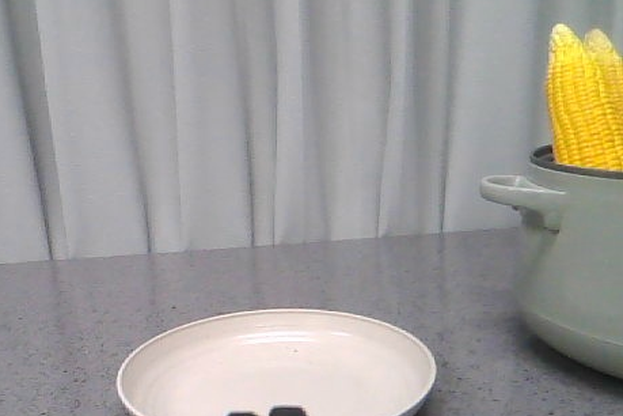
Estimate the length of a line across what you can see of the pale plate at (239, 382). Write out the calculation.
True size ≈ 19.0 cm
Edge pixels: (117, 384), (433, 380)
Apparent size = √((433 − 117)² + (384 − 380)²) = 316 px
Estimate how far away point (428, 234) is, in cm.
85.4
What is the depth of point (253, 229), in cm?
85.2
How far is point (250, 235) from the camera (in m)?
0.847
